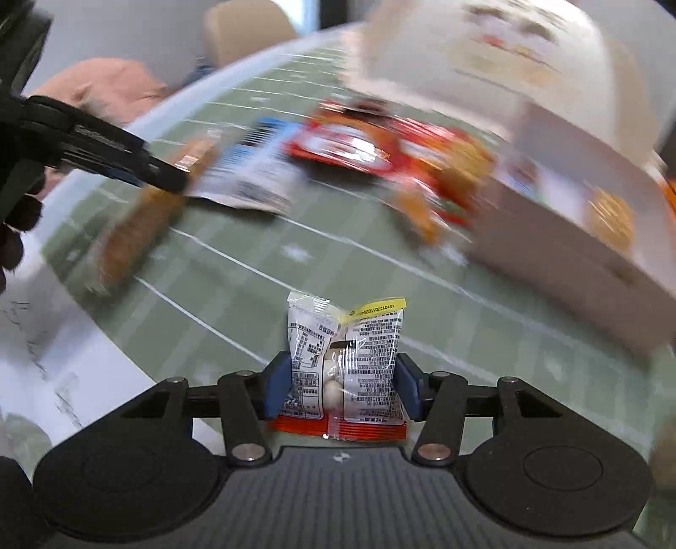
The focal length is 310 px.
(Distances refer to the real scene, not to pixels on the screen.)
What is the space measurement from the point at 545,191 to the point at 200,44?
7.381 feet

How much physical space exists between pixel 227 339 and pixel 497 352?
0.551ft

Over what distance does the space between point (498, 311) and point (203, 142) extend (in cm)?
28.0

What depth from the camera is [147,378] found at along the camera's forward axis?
163 millimetres

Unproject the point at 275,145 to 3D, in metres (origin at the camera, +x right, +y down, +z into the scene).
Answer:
(-0.059, -0.127, 0.262)

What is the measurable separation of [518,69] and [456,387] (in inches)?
16.43

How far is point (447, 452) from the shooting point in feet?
0.18

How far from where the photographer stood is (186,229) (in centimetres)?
22.8

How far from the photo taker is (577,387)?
0.530 ft

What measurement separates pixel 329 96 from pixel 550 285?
0.34 m

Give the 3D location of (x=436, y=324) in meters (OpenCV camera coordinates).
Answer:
(0.059, 0.024, 0.189)

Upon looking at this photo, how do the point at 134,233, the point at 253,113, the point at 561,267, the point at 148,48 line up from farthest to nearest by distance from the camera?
the point at 148,48, the point at 253,113, the point at 134,233, the point at 561,267

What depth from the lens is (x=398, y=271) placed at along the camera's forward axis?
21.0 cm

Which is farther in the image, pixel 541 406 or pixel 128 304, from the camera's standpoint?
pixel 128 304

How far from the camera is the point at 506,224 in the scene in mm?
181

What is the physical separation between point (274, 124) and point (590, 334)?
1.122 feet

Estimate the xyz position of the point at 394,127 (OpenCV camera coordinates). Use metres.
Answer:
(0.055, -0.161, 0.290)

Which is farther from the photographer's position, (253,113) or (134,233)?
(253,113)

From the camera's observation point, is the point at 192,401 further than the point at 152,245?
No

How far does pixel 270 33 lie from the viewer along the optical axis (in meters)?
0.81

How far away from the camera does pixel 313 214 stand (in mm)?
237

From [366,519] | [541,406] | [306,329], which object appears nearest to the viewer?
[366,519]

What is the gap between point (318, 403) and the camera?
0.13 metres
